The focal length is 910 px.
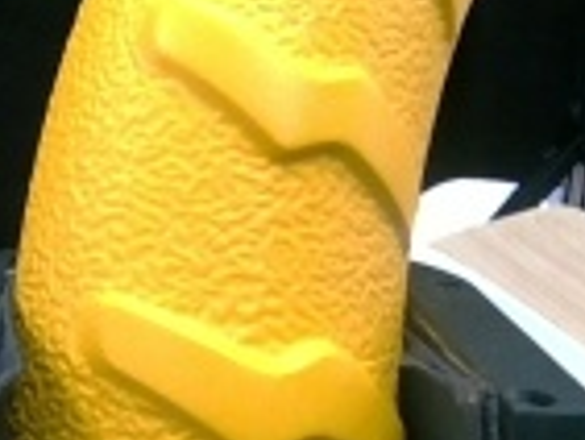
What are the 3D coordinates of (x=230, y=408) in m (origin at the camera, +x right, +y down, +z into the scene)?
(-0.005, 0.016, 0.077)

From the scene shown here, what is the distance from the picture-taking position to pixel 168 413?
77mm

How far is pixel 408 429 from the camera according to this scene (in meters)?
0.088

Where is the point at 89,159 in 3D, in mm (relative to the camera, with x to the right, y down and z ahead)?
(-19, -6, 82)

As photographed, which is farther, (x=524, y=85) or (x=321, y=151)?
(x=524, y=85)

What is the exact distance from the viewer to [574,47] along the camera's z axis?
157.7 centimetres

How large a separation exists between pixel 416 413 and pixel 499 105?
5.107 feet

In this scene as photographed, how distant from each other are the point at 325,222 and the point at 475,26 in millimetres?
1480

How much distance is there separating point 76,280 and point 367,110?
1.19 inches

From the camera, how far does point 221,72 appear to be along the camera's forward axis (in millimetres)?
81

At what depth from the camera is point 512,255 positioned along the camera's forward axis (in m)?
0.722

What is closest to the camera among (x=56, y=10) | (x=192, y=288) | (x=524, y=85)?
(x=192, y=288)

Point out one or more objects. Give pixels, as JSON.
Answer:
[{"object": "ring", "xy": [238, 292]}]

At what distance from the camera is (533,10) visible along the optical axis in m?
1.519

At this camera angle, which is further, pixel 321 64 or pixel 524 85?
pixel 524 85

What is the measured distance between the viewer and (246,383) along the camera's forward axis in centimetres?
7.7

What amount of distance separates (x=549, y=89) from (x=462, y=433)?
1.591 meters

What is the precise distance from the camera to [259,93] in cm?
8.1
